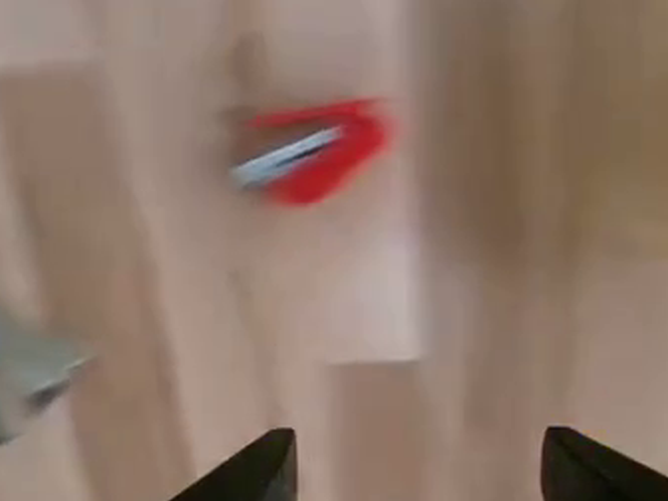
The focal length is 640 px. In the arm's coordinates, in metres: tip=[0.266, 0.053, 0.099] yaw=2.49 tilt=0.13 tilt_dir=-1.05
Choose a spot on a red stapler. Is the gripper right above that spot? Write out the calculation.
Red stapler: at (311, 148)
Where the gripper would land: (436, 295)
Offset right in the image ≈ -0.040 m
Offset up in the image ≈ 0.047 m
Image right, in the arm's axes = (cos(yaw), sin(yaw)) = (cos(2.49), sin(2.49)) = (-0.795, 0.606)
Image up, in the arm's axes = (-sin(yaw), cos(yaw)) = (-0.606, -0.795)
Move = offset right · image right + offset up · image up = -0.040 · (-0.795, 0.606) + 0.047 · (-0.606, -0.795) = (0.003, -0.062) m
New position = tip + move = (0.266, 0.053) + (0.003, -0.062) = (0.269, -0.009) m
Length of the move = √(0.003² + (-0.062)²) = 0.062 m
Lined up (within 0.02 m)? 0.062 ≥ 0.02, so no
